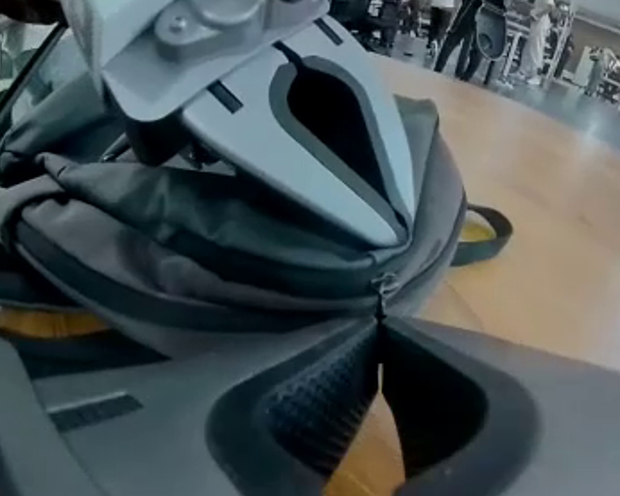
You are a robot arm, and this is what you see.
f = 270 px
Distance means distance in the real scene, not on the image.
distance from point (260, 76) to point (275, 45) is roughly 18 mm
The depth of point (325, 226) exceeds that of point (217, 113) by 23 mm.
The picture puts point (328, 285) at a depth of 120 mm.
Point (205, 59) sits 88 mm from the camera.
